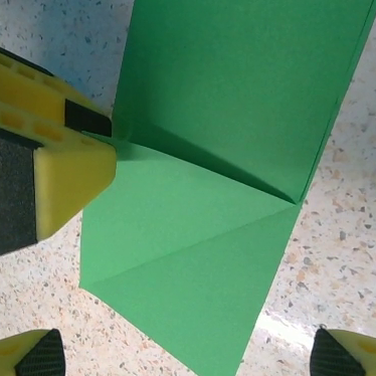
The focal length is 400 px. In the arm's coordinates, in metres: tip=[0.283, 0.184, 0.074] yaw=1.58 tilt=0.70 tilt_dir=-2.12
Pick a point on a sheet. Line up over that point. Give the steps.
Sheet: pixel (240, 69)
Going straight down, the gripper lands at: (290, 278)
Gap right in the image ≈ -0.019 m
Gap up in the image ≈ 0.078 m
Image right, in the arm's axes = (cos(yaw), sin(yaw)) = (cos(1.58), sin(1.58)) = (-0.009, 1.000)
Image up, in the arm's axes = (-sin(yaw), cos(yaw)) = (-1.000, -0.009)
Move = gap right · image right + gap up · image up = -0.019 · (-0.009, 1.000) + 0.078 · (-1.000, -0.009) = (-0.078, -0.020) m
Target = tip + move = (0.283, 0.184) + (-0.078, -0.020) = (0.205, 0.164) m
Length of the move = √((-0.078)² + (-0.020)²) = 0.081 m
Lined up before moving (within 0.02 m)? 0.081 ≥ 0.02, so no
